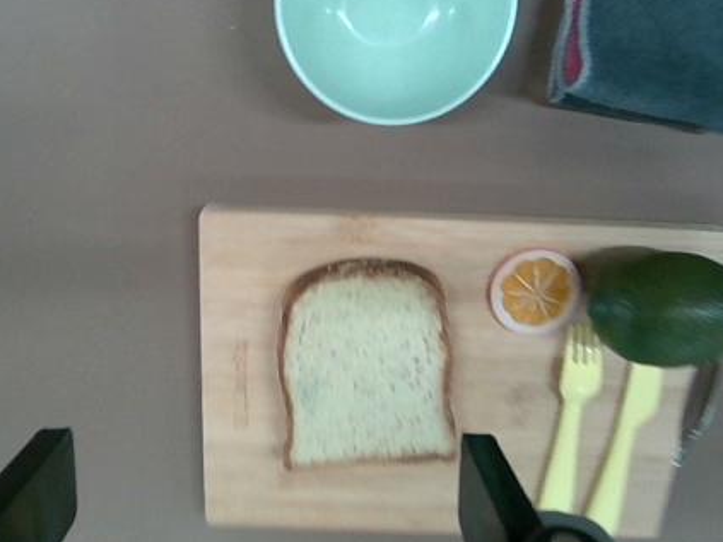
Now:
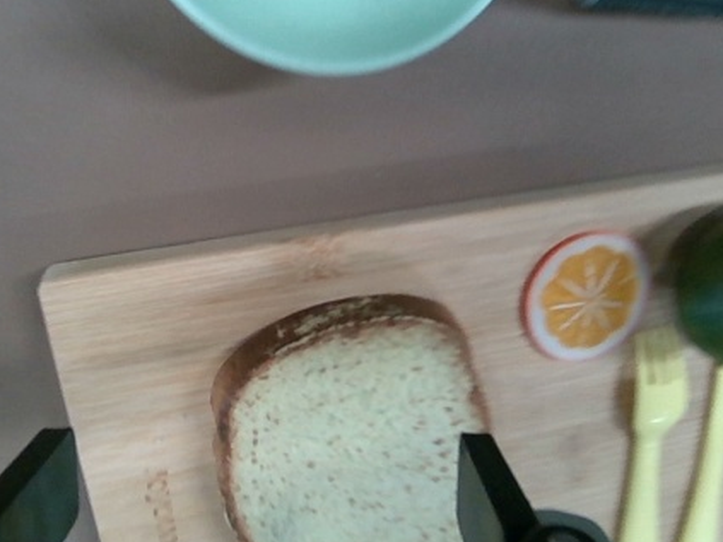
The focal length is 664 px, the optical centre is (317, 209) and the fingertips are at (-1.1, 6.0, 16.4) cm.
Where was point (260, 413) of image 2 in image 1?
[308, 313]
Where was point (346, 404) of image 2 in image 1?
[360, 320]
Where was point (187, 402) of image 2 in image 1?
[268, 301]
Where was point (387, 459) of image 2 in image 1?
[381, 363]
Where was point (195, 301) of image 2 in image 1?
[284, 240]
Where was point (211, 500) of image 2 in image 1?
[271, 367]
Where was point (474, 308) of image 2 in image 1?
[455, 282]
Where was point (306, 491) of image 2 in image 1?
[328, 370]
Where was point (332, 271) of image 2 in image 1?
[368, 239]
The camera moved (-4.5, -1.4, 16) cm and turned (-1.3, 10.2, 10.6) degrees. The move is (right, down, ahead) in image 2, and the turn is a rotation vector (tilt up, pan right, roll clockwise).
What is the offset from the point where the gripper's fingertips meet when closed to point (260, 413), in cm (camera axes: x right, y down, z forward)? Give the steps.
In image 1: (308, 313)
Lens distortion: small
With the camera's turn undone = (308, 313) rotated by (1.3, -10.2, -10.6) degrees = (207, 310)
Disparity in y = 310 - 413 = -103 px
Pixels from centre = 310 - 209 = 101 px
Depth = (focal length * move down - pixels from centre * move ahead) / disparity = (664 * (-1.4) - 101 * 16) / (-103) = (-929.6 - 1616) / (-103) = -2545.6 / (-103) = 24.7 cm
Right of the camera = (x - centre x) * depth / focal length = (260 - 317) * 24.7 / 664 = -2.1 cm
Down from the camera = (y - centre y) * depth / focal length = (413 - 209) * 24.7 / 664 = 7.6 cm
Offset = (right, down, depth) - fingertips = (-2.1, 7.6, 24.7) - (-1.1, 6.0, 16.4) = (-1.0, 1.6, 8.3) cm
If I closed now, would that point be between the fingertips? no
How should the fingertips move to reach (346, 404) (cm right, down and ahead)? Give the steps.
In image 1: (360, 320)
Lens distortion: small
With the camera's turn undone = (360, 320) rotated by (1.3, -10.2, -10.6) degrees = (260, 306)
Disparity in y = 306 - 404 = -98 px
Pixels from centre = 306 - 209 = 97 px
Depth = (focal length * move down - pixels from centre * move ahead) / disparity = (664 * (-1.4) - 97 * 16) / (-98) = (-929.6 - 1552) / (-98) = -2481.6 / (-98) = 25.3 cm
Right of the camera = (x - centre x) * depth / focal length = (346 - 317) * 25.3 / 664 = 1.1 cm
Down from the camera = (y - centre y) * depth / focal length = (404 - 209) * 25.3 / 664 = 7.4 cm
Offset = (right, down, depth) - fingertips = (1.1, 7.4, 25.3) - (-1.1, 6.0, 16.4) = (2.2, 1.4, 8.9) cm
If I closed now, would that point be between the fingertips? no
